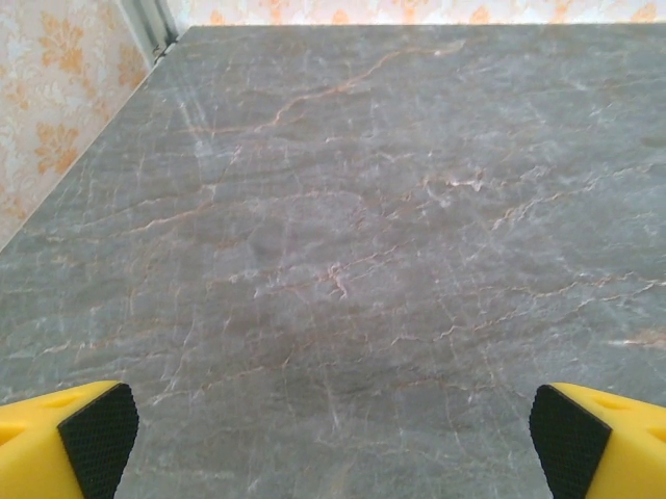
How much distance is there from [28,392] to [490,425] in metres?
0.22

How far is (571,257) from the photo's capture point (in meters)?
0.22

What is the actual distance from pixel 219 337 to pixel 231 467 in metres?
0.06

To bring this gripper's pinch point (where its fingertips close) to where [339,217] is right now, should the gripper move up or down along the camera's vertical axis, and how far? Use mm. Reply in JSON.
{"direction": "up", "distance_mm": 55}

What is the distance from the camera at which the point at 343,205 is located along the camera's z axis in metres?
0.26

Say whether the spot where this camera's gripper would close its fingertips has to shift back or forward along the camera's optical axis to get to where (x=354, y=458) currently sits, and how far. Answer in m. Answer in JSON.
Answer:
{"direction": "forward", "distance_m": 0.078}

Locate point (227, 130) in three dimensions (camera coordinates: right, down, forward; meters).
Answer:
(-0.080, -0.095, 0.323)

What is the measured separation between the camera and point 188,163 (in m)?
0.30

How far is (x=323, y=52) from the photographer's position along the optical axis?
15.08 inches

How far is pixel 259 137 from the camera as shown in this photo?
1.026ft

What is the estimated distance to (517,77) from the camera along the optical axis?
1.068 feet

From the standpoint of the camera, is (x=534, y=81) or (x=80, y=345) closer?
(x=80, y=345)

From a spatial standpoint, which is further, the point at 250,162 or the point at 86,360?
the point at 250,162

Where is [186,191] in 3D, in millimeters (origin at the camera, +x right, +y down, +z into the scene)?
(-98, -41, 285)

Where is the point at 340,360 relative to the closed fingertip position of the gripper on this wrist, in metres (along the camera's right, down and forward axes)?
(0.005, 0.019, 0.105)

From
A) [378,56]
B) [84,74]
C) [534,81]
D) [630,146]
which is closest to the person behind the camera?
[630,146]

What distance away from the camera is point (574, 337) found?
19.3 centimetres

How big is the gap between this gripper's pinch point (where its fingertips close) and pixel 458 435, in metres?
0.11

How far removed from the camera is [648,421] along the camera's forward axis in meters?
0.07

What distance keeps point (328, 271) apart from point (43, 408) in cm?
16.5

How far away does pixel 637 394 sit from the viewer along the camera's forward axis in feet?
0.57

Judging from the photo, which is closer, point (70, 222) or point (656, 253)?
point (656, 253)

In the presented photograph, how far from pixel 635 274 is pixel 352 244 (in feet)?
0.49

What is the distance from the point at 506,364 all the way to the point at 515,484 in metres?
0.05

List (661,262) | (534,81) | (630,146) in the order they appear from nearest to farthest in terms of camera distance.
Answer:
(661,262) < (630,146) < (534,81)

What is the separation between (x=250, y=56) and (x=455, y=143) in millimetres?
227

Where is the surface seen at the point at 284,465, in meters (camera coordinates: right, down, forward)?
(-0.018, 0.091, 0.173)
